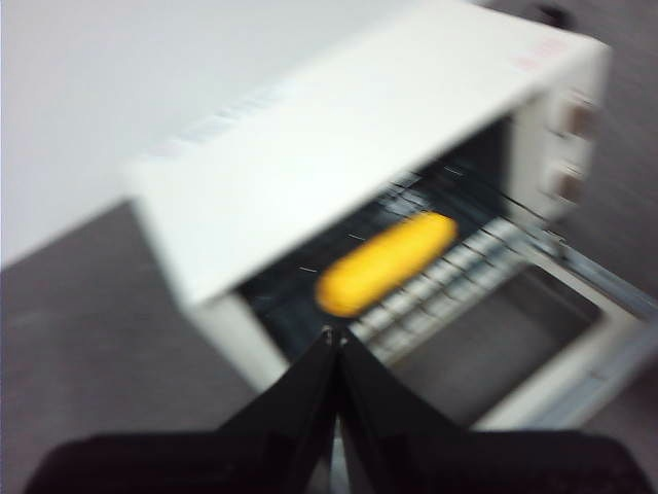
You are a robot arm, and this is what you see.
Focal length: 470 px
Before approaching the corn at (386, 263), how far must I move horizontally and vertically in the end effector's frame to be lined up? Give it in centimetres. 4.0 cm to the right; 7.8 cm down
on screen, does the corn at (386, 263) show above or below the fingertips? above
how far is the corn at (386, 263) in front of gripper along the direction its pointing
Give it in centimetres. 25.5 cm
